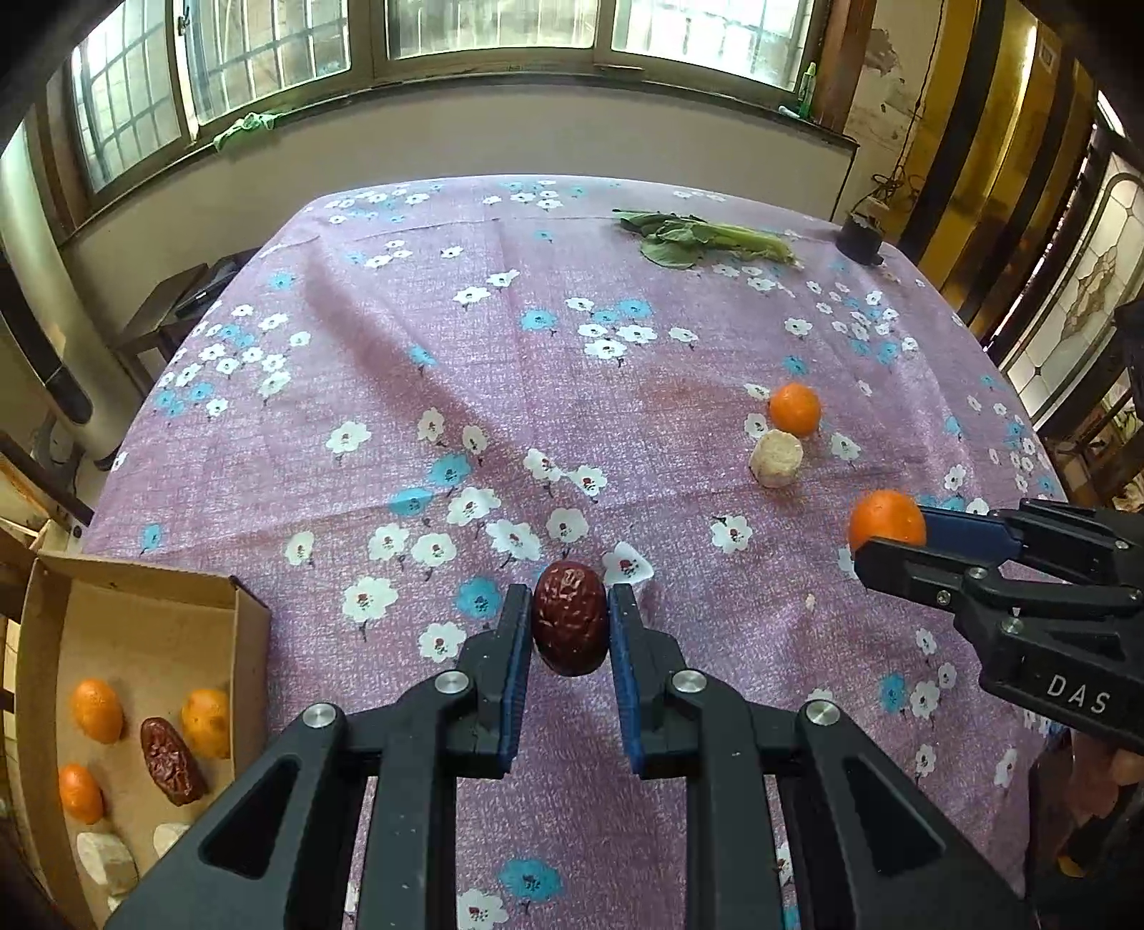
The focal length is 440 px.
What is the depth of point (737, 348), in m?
0.298
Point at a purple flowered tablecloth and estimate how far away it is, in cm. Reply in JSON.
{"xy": [501, 373], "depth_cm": 27.0}
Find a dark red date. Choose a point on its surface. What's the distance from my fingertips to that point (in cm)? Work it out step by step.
Where the fingertips would meet: at (570, 596), depth ~ 13.1 cm
Dark red date: at (570, 627), depth ~ 11.0 cm
Forward = object depth - fingertip depth = 11.0 - 13.1 = -2.1 cm
Right of the fingertips ~ 0.0 cm
Down from the fingertips ~ 0.3 cm
Distance = sqrt(forward**2 + right**2 + down**2) = sqrt((-2.1)**2 + 0.0**2 + 0.3**2) = 2.1 cm
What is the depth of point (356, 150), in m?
0.810
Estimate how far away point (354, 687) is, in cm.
16.2
